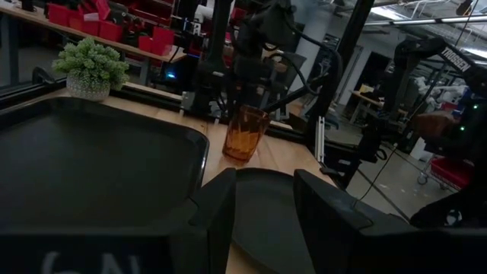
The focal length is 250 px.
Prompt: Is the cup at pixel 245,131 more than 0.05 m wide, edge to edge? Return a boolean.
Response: True

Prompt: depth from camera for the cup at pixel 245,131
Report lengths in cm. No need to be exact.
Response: Approx. 51 cm.

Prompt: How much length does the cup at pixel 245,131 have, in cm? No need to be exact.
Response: Approx. 12 cm.

